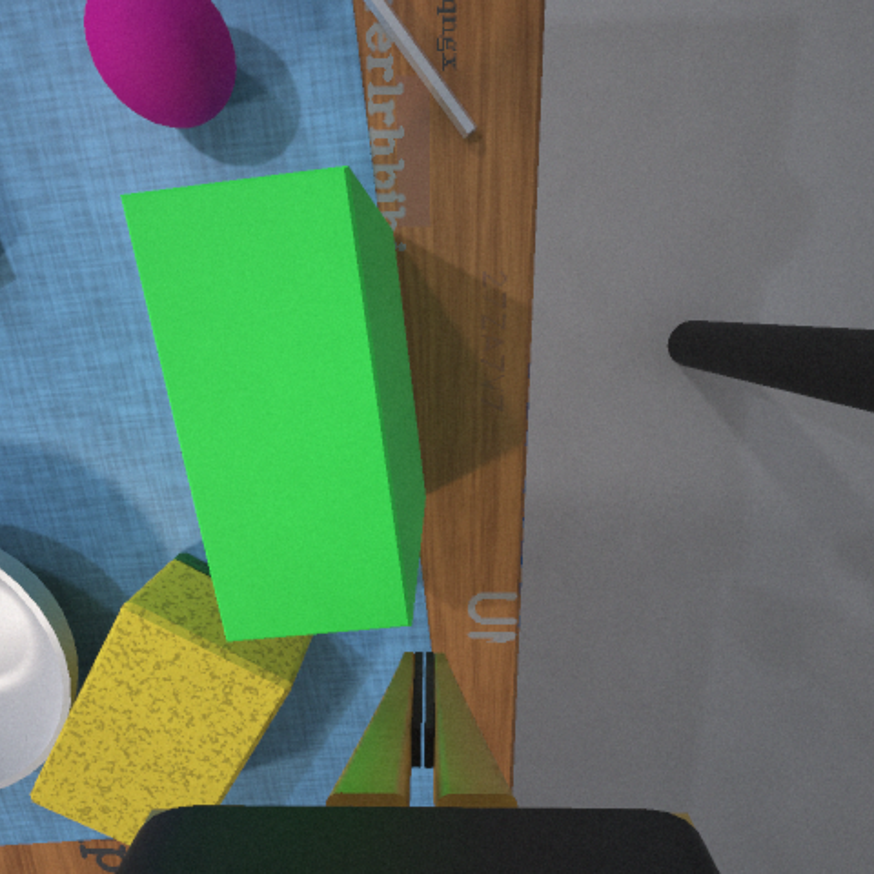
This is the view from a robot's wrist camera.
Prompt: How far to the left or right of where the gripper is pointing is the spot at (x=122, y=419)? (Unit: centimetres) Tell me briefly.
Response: Maybe 11.9cm to the left.

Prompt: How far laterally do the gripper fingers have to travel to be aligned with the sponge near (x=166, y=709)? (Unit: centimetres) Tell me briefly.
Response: Around 9.4cm to the left.

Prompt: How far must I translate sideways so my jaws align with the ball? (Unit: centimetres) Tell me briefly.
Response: Just about 7.0cm to the left.

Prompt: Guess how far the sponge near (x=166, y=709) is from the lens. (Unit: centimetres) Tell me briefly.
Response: The sponge near (x=166, y=709) sits about 18.7cm away.

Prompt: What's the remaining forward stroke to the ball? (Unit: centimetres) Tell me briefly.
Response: It's 3.5cm.

